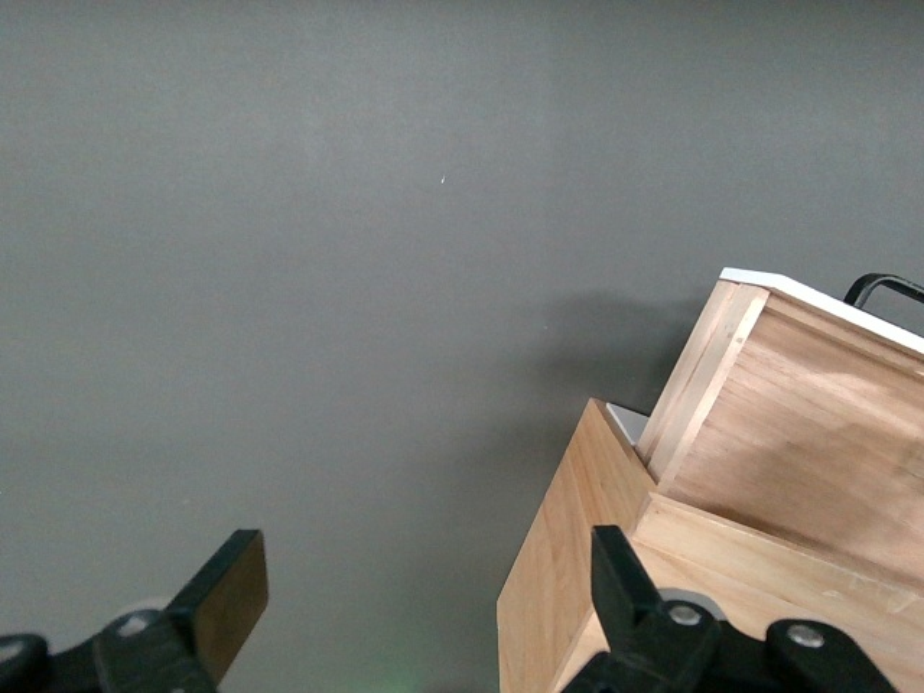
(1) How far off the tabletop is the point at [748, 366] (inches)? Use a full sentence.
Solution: Measured up from the tabletop, the point at [748, 366] is at 5.7 in.
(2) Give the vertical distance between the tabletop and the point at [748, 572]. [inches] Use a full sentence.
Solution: Measured up from the tabletop, the point at [748, 572] is at 8.4 in.
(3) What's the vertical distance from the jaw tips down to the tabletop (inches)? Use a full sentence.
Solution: The tool tip's height over the tabletop is 15.3 in.
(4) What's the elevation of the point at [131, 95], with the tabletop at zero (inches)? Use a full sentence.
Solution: Relative to the tabletop, the height of the point at [131, 95] is 0.0 in.
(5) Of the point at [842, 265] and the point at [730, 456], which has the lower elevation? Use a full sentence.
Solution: The one that's lower is the point at [842, 265].
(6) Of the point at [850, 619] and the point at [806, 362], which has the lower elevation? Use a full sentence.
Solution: The one that's lower is the point at [806, 362].
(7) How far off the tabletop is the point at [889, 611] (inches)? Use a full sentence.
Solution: The point at [889, 611] is 8.4 in above the tabletop.
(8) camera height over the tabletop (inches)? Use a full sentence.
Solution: The camera is 21.0 in above the tabletop.
